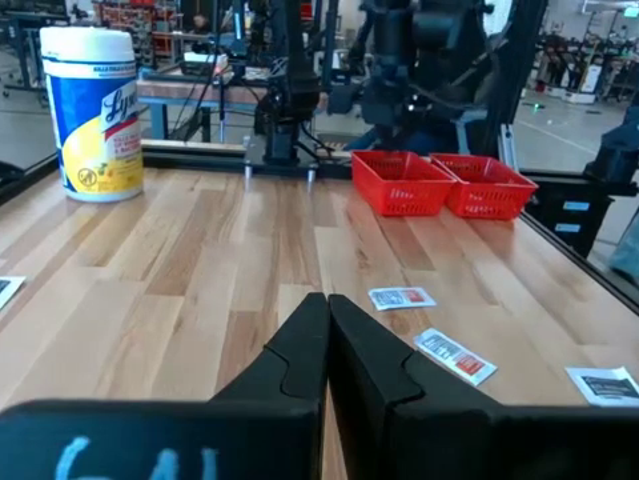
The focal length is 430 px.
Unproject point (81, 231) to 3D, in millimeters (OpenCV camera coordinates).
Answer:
(-282, -10, 493)

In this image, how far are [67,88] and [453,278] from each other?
1.649 ft

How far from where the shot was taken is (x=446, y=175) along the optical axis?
0.641m

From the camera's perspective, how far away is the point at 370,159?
70.8 centimetres

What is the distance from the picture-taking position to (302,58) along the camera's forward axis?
0.683m

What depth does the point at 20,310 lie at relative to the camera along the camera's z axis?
0.356m

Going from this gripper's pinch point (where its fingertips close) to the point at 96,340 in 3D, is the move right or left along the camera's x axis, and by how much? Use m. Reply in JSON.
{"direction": "left", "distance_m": 0.182}

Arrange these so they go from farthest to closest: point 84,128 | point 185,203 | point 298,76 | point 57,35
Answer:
point 298,76 > point 185,203 > point 84,128 > point 57,35

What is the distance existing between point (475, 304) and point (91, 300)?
366 millimetres

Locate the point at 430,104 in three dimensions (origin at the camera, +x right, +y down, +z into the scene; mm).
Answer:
(149, -182, 591)

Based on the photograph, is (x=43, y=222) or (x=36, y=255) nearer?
(x=36, y=255)

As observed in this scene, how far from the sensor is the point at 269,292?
42.0 centimetres

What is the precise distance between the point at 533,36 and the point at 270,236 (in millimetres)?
528

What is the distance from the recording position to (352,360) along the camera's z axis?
0.260 ft

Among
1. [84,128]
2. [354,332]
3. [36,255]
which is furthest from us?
[84,128]

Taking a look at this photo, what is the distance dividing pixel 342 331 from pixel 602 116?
506.2cm

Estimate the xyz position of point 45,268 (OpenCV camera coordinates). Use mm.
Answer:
(-276, 29, 416)

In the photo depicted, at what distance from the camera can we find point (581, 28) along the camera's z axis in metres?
4.300

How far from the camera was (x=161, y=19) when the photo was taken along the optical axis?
163.06 inches

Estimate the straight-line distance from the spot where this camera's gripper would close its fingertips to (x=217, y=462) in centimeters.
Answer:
7.6

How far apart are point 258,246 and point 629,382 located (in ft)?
1.207

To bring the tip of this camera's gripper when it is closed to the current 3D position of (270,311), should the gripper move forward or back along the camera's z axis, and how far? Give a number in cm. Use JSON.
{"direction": "forward", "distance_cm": 28.3}

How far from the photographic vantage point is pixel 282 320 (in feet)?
1.255

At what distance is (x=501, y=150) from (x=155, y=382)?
0.669 meters

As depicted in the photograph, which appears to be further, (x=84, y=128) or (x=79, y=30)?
(x=84, y=128)

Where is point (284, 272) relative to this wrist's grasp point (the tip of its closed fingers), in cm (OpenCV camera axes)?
(-4.1, 1.4, 34.7)

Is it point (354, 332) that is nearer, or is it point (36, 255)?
point (354, 332)
